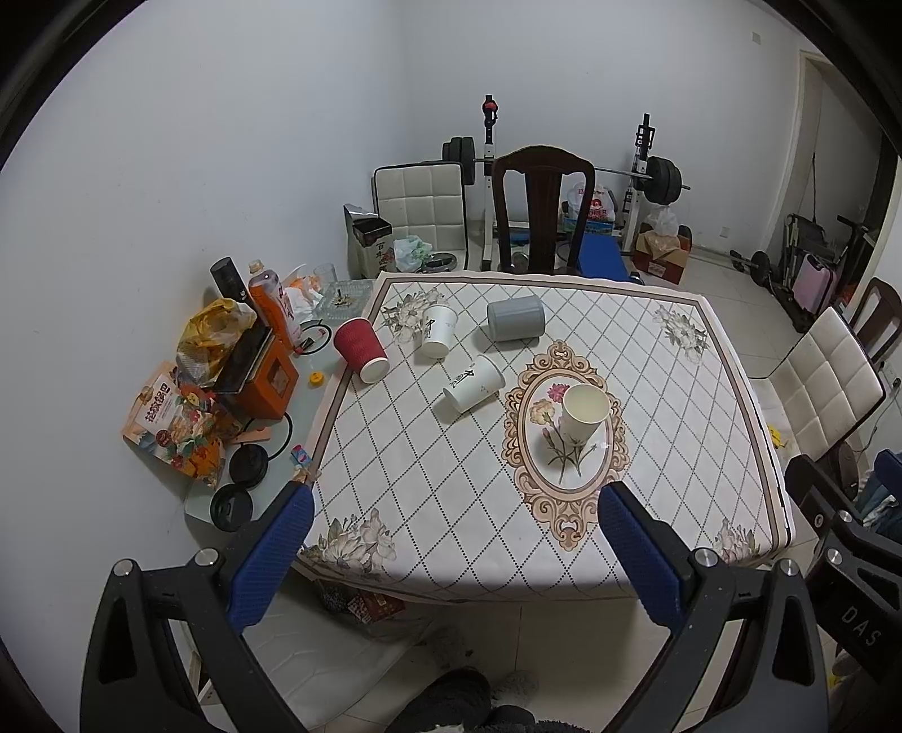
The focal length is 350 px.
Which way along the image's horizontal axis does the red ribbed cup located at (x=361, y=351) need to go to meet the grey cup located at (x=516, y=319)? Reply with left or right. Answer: right
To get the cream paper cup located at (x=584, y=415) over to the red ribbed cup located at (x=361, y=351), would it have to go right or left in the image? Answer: left
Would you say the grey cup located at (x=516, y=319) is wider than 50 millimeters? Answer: yes
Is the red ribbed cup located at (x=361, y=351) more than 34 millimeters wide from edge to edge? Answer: yes
